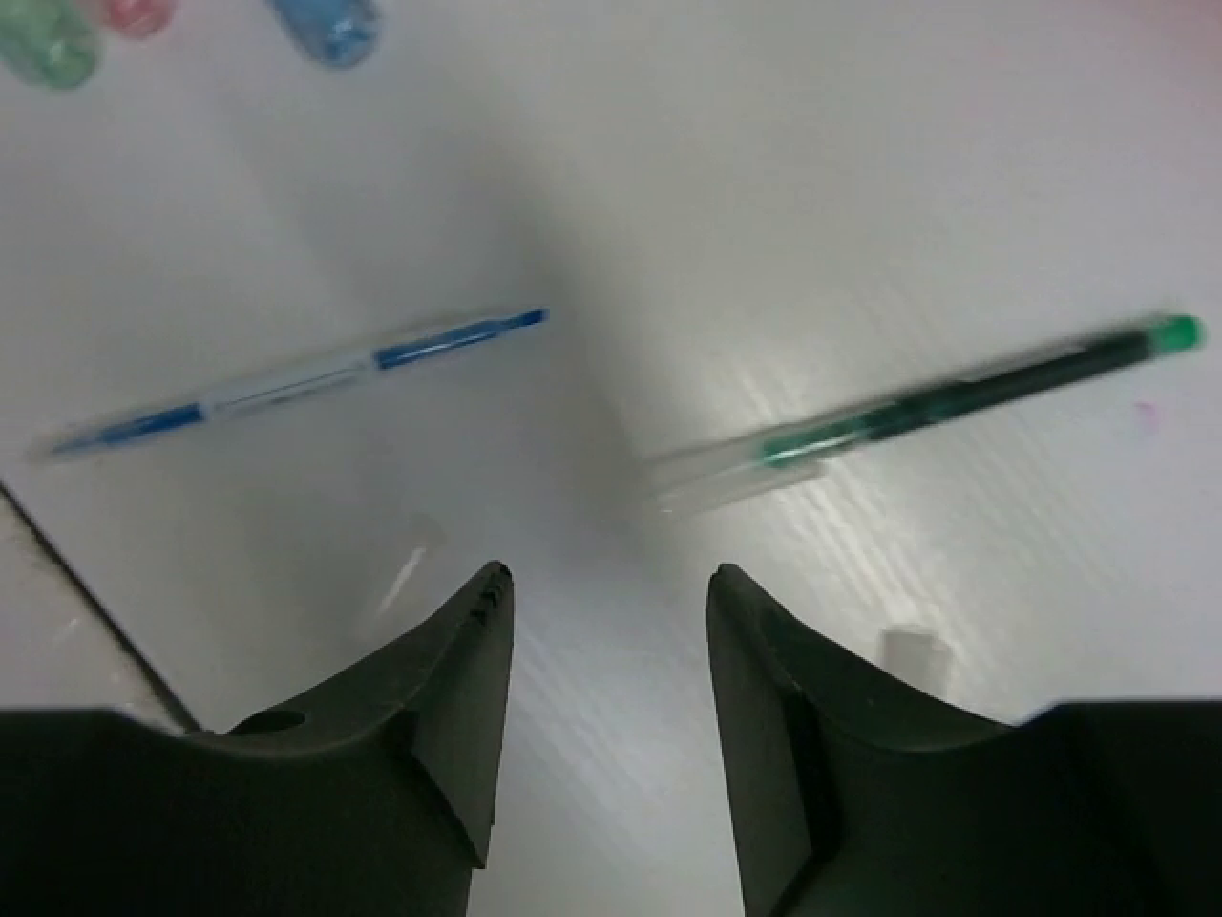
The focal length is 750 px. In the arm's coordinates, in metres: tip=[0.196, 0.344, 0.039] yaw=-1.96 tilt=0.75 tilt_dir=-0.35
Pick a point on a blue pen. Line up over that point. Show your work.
Blue pen: pixel (296, 383)
Spot straight below the gripper: (620, 533)
Offset right in the image ≈ -0.085 m
Offset up in the image ≈ 0.041 m
Image right, in the arm's axes = (cos(yaw), sin(yaw)) = (cos(-1.96), sin(-1.96)) = (-0.379, -0.925)
Image up, in the arm's axes = (-sin(yaw), cos(yaw)) = (0.925, -0.379)
Move = offset right × image right + offset up × image up = -0.085 × (-0.379, -0.925) + 0.041 × (0.925, -0.379) = (0.070, 0.063) m
Target = tip + move = (0.196, 0.344) + (0.070, 0.063) = (0.266, 0.407) m
Distance to move = √(0.070² + 0.063²) = 0.094 m
Lined up before moving (within 0.02 m)? 0.094 ≥ 0.02, so no
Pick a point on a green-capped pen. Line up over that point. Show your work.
Green-capped pen: pixel (936, 398)
Spot straight below the gripper: (620, 533)
Offset right in the image ≈ 0.081 m
Offset up in the image ≈ 0.034 m
Image right, in the arm's axes = (cos(yaw), sin(yaw)) = (cos(-1.96), sin(-1.96)) = (-0.379, -0.925)
Image up, in the arm's axes = (-sin(yaw), cos(yaw)) = (0.925, -0.379)
Move = offset right × image right + offset up × image up = 0.081 × (-0.379, -0.925) + 0.034 × (0.925, -0.379) = (0.001, -0.088) m
Target = tip + move = (0.196, 0.344) + (0.001, -0.088) = (0.197, 0.256) m
Distance to move = √(0.001² + (-0.088)²) = 0.088 m
Lined up before moving (within 0.02 m)? 0.088 ≥ 0.02, so no
